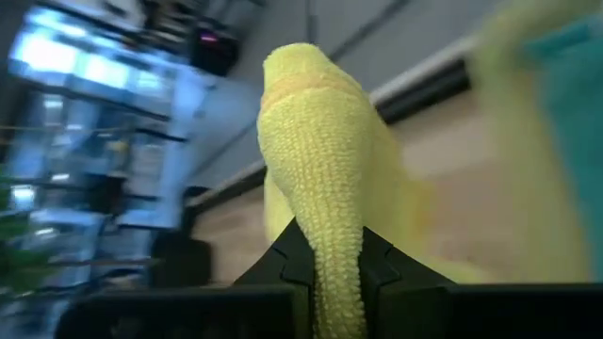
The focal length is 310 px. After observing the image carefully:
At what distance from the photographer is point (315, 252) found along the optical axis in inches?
2.90

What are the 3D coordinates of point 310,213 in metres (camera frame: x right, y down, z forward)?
(0.003, 0.011, 0.080)

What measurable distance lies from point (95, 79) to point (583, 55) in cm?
389.5

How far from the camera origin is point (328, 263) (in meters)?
0.072

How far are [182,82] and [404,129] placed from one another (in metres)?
3.829

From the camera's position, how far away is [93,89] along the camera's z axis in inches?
125.09

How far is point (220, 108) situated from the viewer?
11.945ft

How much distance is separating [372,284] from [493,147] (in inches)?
6.94

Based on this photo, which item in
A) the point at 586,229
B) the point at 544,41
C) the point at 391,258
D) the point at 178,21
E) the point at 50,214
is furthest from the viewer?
the point at 178,21

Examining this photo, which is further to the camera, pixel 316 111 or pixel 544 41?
pixel 544 41

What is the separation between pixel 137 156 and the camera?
10.966 ft

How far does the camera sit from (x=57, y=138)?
115.83 inches

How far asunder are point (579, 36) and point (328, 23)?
2.123 metres

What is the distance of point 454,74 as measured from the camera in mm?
216

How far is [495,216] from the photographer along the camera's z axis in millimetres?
187

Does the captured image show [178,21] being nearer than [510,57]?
No

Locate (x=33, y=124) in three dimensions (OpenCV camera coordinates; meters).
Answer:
(-2.488, -0.422, 2.845)

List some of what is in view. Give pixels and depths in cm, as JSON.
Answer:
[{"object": "yellow towel", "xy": [324, 246], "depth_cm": 7.5}]
